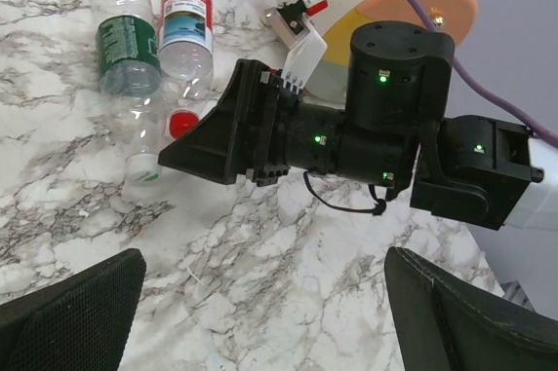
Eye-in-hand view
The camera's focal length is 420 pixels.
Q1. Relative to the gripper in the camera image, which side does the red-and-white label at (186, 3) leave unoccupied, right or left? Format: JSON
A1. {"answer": "right"}

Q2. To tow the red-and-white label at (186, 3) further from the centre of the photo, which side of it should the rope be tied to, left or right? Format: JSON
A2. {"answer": "left"}

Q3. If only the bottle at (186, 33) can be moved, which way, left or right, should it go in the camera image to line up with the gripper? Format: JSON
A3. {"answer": "right"}

